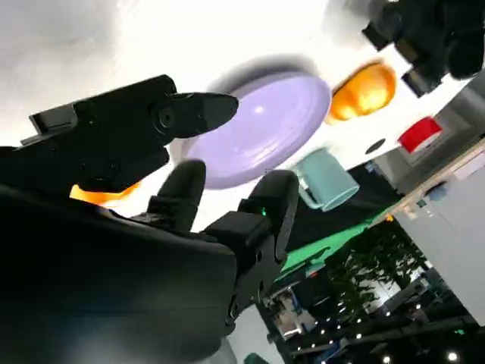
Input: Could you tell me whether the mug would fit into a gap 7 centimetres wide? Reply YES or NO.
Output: NO
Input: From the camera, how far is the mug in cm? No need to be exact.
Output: 53
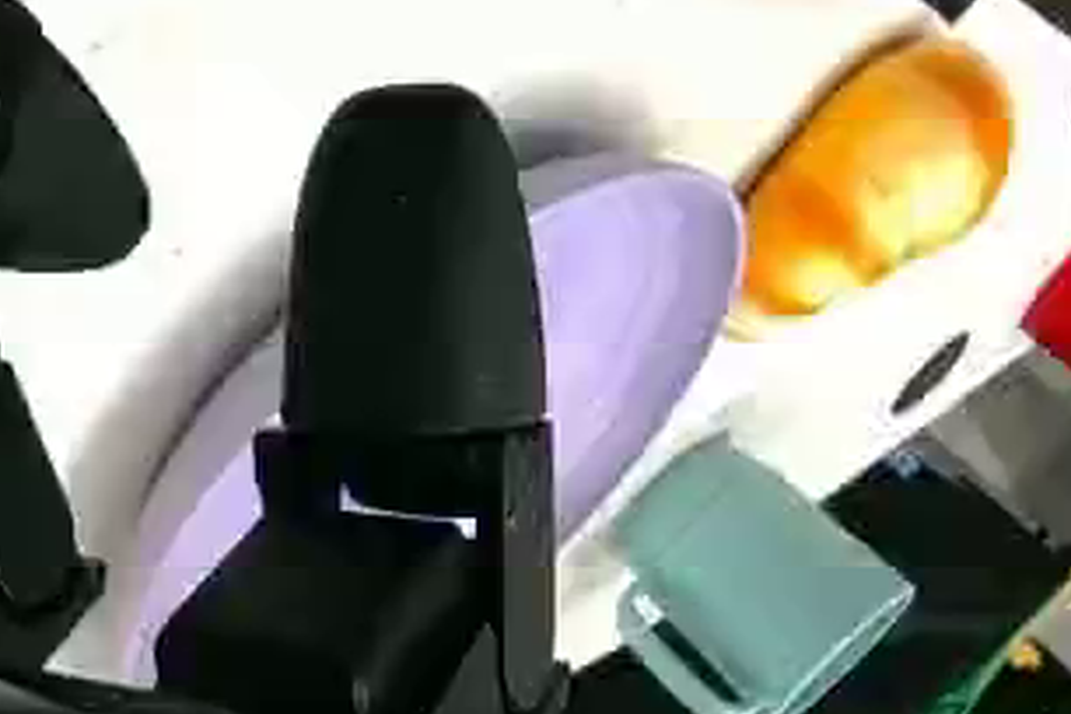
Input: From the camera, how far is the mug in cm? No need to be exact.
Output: 52
